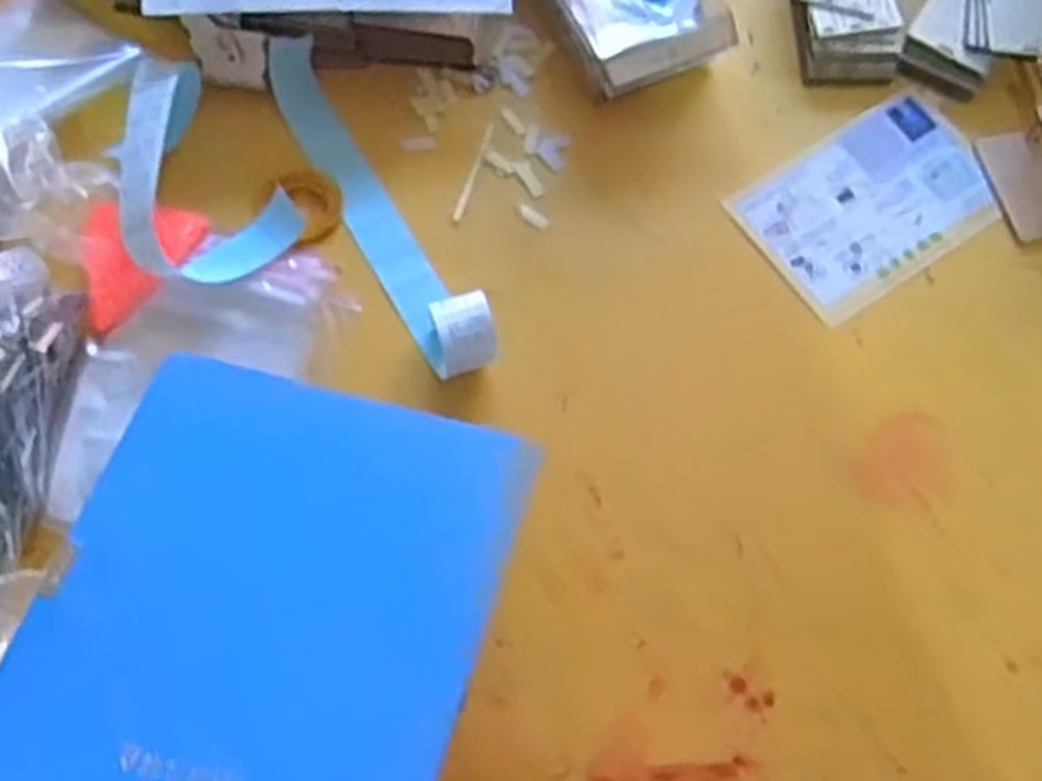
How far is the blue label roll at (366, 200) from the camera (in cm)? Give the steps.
Endpoints: (274, 36), (482, 370)
Actual size ≈ 31.4 cm
Size in the image = √((482 - 274)² + (370 - 36)²) = 393 px
Focal length ≈ 1050 px
Distance = focal length × actual size / size in the image = 1050 × 31.4 / 393 = 83.9 cm
